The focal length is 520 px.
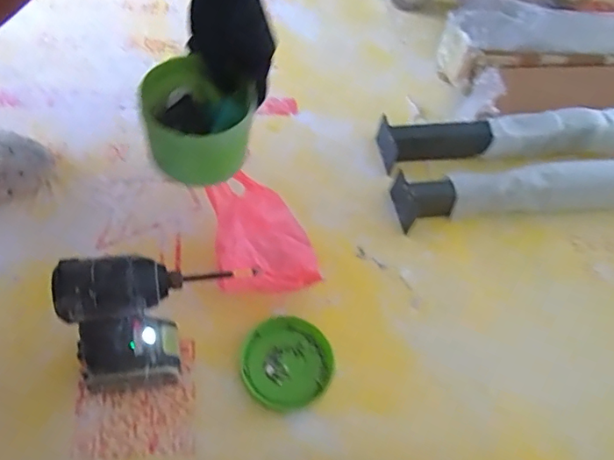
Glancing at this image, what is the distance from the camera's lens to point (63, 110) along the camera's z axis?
2.739ft

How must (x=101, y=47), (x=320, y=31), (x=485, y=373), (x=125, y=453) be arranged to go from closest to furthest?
(x=125, y=453) → (x=485, y=373) → (x=101, y=47) → (x=320, y=31)

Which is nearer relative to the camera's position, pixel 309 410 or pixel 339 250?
pixel 309 410

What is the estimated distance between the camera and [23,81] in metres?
0.838

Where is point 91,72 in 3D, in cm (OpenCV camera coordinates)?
(-37.7, -27.6, 88.5)

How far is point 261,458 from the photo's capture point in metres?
0.595

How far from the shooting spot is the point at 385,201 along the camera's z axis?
2.779 ft

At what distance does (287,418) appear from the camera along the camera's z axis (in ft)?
2.065

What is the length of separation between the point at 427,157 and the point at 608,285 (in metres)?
0.332

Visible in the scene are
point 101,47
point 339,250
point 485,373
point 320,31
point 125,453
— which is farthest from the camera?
point 320,31

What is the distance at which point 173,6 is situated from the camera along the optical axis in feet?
3.293

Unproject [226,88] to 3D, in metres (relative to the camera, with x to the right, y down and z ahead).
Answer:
(-0.090, -0.157, 0.575)

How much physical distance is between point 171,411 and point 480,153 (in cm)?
63.5

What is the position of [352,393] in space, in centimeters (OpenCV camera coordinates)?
(5.7, 21.3, 67.6)

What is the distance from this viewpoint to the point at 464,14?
3.188 ft

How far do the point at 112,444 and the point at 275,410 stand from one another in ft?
0.643

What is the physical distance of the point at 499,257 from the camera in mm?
820

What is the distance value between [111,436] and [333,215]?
1.443 feet

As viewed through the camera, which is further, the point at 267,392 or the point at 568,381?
the point at 568,381

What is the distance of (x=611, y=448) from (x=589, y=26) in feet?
2.310

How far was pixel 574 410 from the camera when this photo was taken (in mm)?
706

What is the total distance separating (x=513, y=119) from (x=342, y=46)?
356 mm

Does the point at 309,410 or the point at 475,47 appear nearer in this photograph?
the point at 309,410
